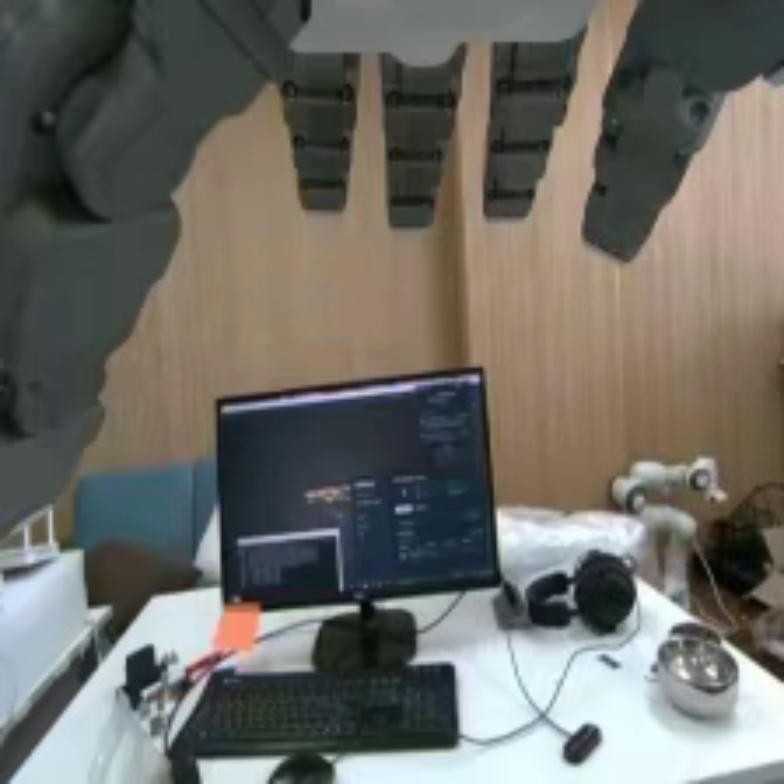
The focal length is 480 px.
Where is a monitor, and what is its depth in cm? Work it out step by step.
Pixel: (358, 491)
Endpoints: (220, 503), (492, 477)
Span in pixels = √((492 - 220)² + (503 - 477)²) = 273 px
Actual span ≈ 53.8 cm
Distance = focal length · actual span / span in pixels = 480 · 53.8 / 273 = 94.6 cm
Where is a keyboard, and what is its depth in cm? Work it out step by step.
Pixel: (323, 708)
Endpoints: (192, 718), (458, 705)
Span in pixels = √((458 - 192)² + (718 - 705)²) = 266 px
Actual span ≈ 43.7 cm
Distance = focal length · actual span / span in pixels = 480 · 43.7 / 266 = 78.9 cm
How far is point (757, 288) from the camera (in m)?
2.88
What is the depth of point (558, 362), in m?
2.59
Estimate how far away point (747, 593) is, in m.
2.64
